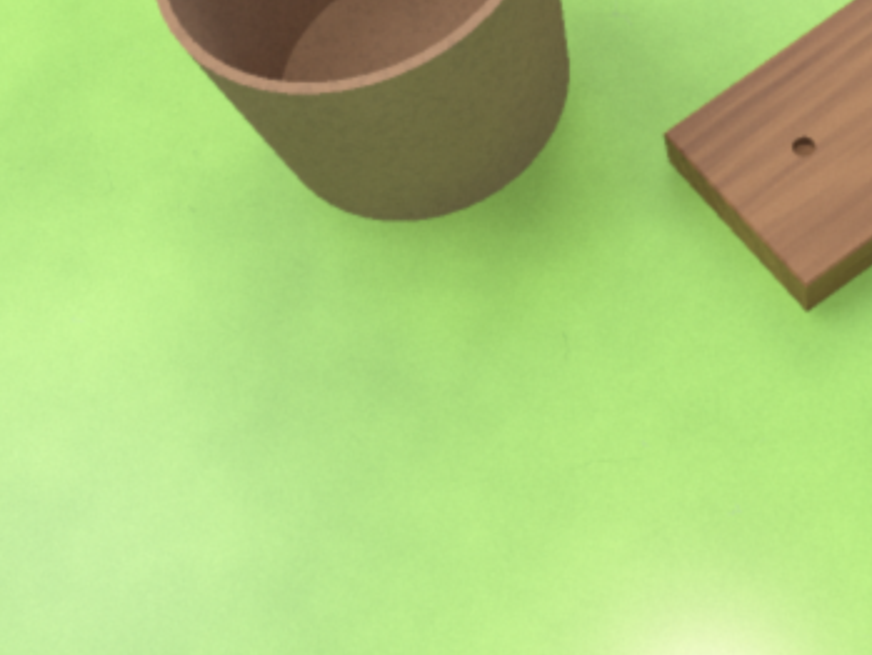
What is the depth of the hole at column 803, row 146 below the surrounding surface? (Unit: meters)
0.003

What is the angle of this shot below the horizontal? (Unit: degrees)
63

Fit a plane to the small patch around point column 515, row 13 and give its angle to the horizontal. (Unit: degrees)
86

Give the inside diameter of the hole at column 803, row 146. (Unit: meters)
0.005

